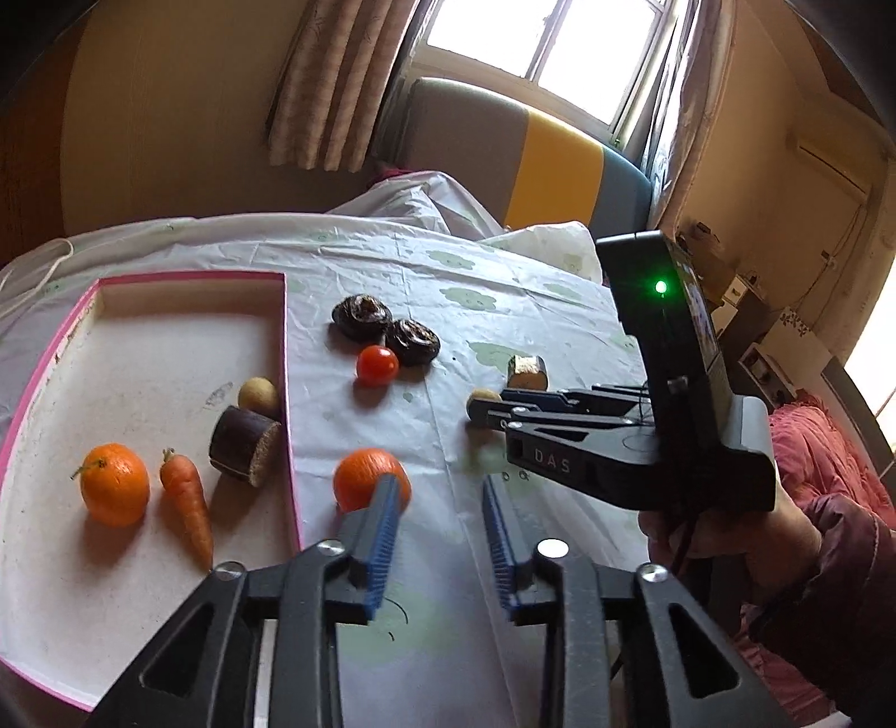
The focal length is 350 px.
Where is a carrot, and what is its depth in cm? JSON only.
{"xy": [178, 474], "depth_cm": 12.4}
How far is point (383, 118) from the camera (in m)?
0.86
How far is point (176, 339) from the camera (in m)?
0.20
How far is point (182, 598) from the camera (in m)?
0.10
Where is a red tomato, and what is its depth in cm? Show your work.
Position in the image: (378, 362)
Edges: (356, 365), (399, 365)
Span in the image = 399 − 356 = 43 px
Real span ≈ 2.9 cm
Distance from the camera = focal length × real span / span in the image = 350 × 2.9 / 43 = 23.6 cm
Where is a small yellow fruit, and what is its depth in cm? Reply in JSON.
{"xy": [259, 395], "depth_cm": 17.0}
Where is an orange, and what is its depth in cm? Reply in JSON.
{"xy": [356, 476], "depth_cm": 14.5}
